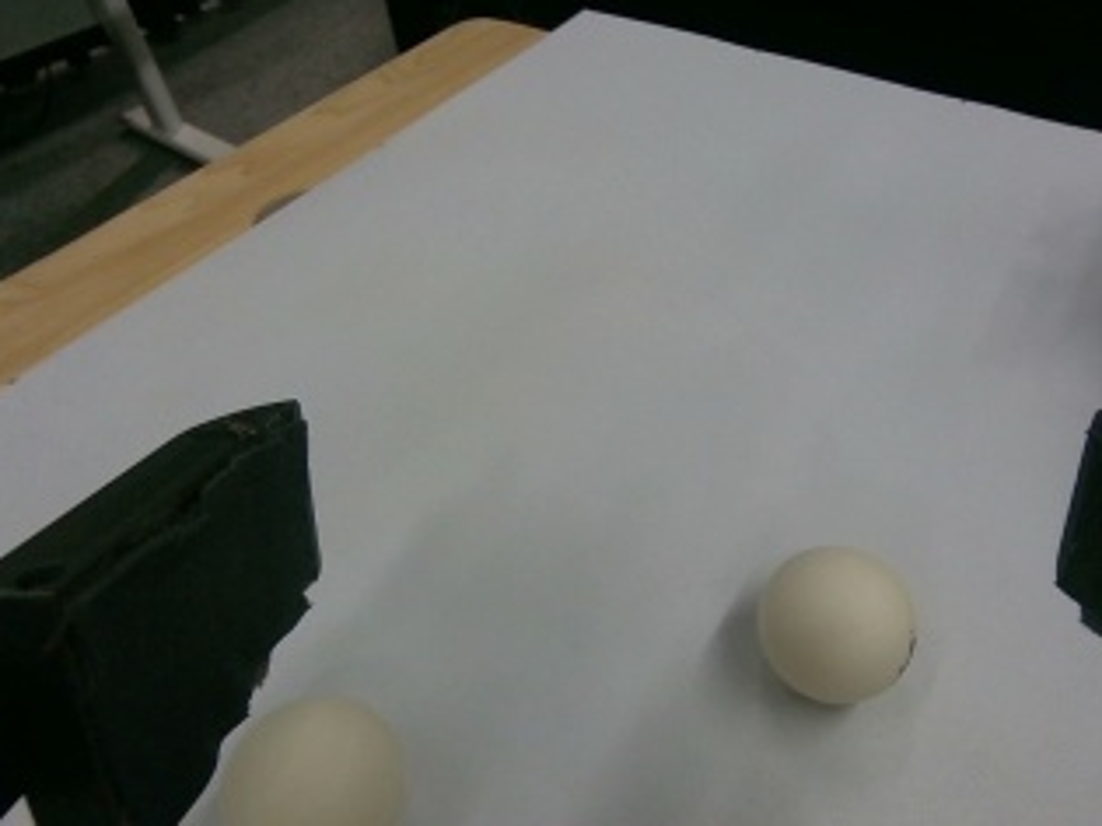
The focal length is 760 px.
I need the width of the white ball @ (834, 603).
approximately 3.6 cm
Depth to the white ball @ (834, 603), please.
approximately 18.3 cm
